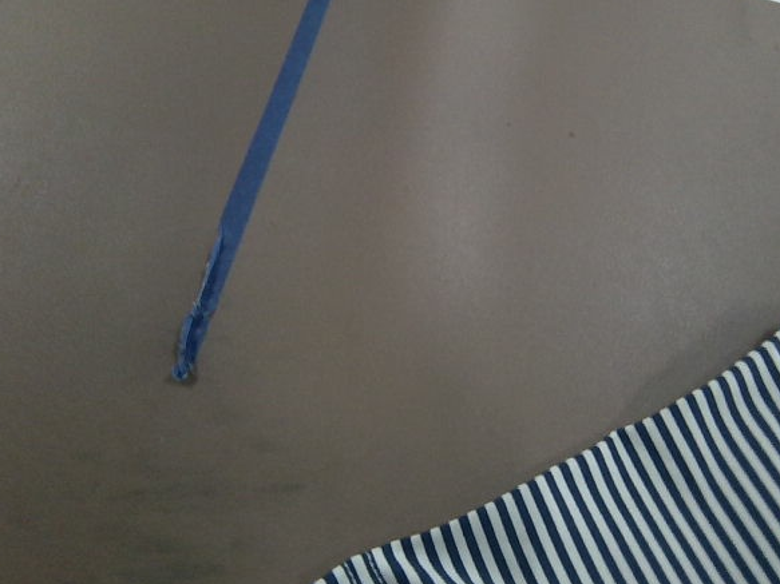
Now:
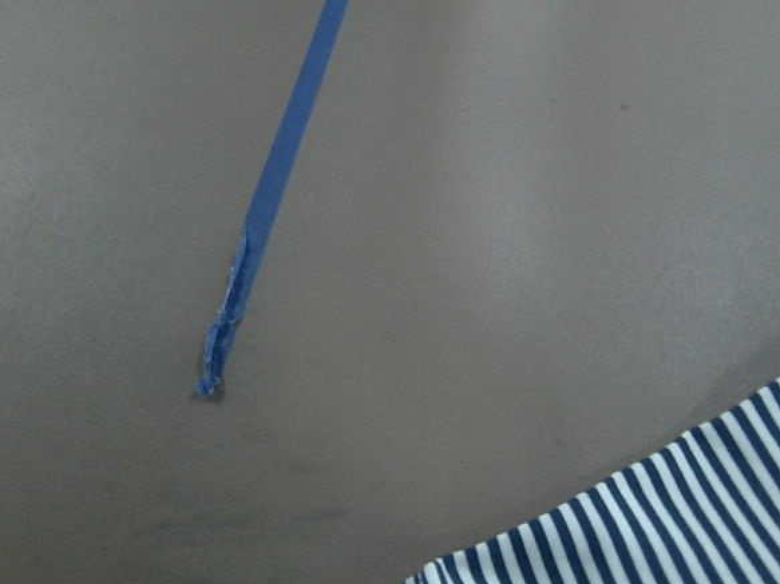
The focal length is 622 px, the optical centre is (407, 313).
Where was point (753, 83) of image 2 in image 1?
[686, 121]
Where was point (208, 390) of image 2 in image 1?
[182, 375]
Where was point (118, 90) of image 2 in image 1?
[102, 84]
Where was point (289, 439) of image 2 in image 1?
[255, 421]
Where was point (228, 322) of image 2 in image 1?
[202, 314]
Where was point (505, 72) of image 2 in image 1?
[467, 95]
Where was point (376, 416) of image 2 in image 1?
[334, 404]
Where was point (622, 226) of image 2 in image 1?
[561, 245]
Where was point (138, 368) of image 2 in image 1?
[117, 351]
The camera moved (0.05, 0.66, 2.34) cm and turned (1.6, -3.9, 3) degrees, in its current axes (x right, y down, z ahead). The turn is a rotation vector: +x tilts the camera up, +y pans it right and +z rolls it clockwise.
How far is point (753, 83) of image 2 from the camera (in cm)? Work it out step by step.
Same point in image 1: (686, 121)
Lens distortion: small
With the camera's turn undone = (686, 121) rotated by (-1.6, 3.9, -3) degrees = (725, 118)
Disparity in y = 118 − 83 = 35 px
Pixels from centre = 118 − 313 = -195 px
Depth = (focal length × move down − pixels from centre × move ahead) / disparity = (622 × 0.66 − (-195) × 2.34) / 35 = (410.52 − (-456.3)) / 35 = 866.82 / 35 = 24.8 cm
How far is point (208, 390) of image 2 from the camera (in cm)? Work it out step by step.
Same point in image 1: (182, 375)
Lens distortion: small
With the camera's turn undone = (182, 375) rotated by (-1.6, 3.9, -3) degrees = (232, 401)
Disparity in x = 232 − 208 = 24 px
Pixels from centre = 232 − 407 = -175 px
Depth = (focal length × move right − pixels from centre × move ahead) / disparity = (622 × 0.05 − (-175) × 2.34) / 24 = (31.1 − (-409.5)) / 24 = 440.6 / 24 = 18.4 cm
